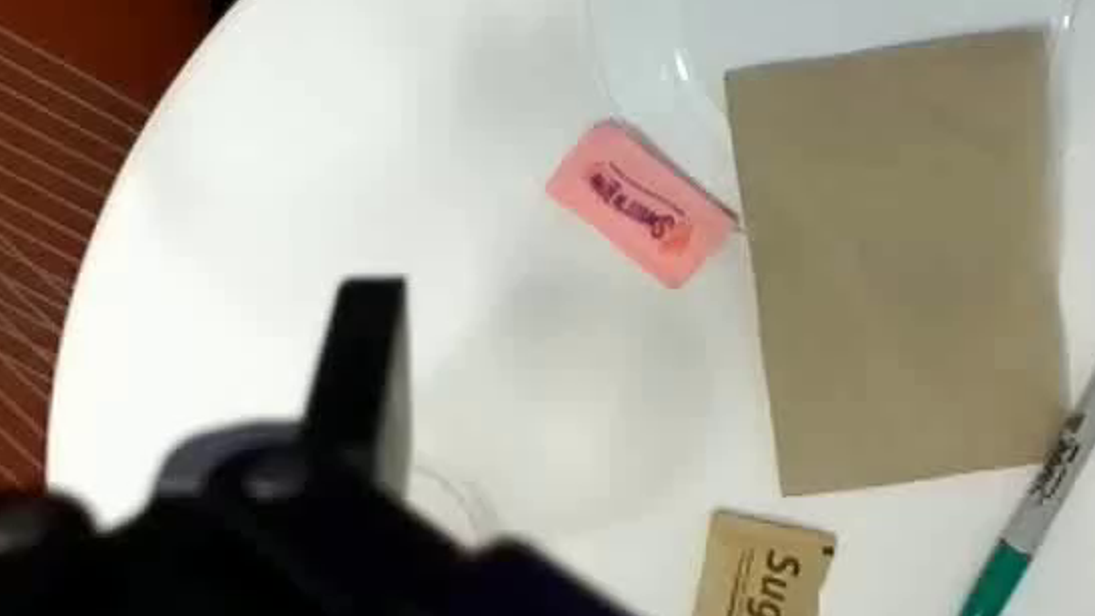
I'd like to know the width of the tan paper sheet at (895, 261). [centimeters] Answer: 10.4 centimeters wide.
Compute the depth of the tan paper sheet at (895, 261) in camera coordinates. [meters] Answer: 0.516 meters.
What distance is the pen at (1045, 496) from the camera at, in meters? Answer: Approximately 0.531 meters.
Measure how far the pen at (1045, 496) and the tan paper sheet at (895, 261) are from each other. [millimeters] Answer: That's roughly 105 millimeters.
